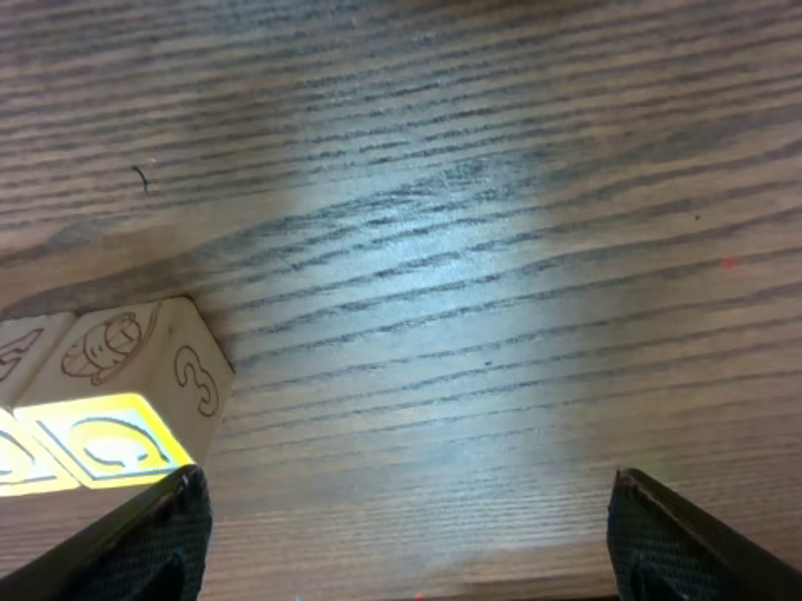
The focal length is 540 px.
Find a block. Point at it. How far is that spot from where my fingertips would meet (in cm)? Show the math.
Where the fingertips would meet: pixel (405, 496), depth ≈ 9.5 cm
Block: pixel (122, 401), depth ≈ 10.8 cm
Forward = object depth - fingertip depth = 10.8 - 9.5 = 1.3 cm
Right of the fingertips ≈ -5.6 cm
Down from the fingertips ≈ -1.4 cm
Straight-line distance = √(forward² + right² + down²) = √(1.3² + (-5.6)² + (-1.4)²) = 5.9 cm
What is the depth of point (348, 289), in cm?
12.7
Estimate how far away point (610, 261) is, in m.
0.122
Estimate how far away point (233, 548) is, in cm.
20.6
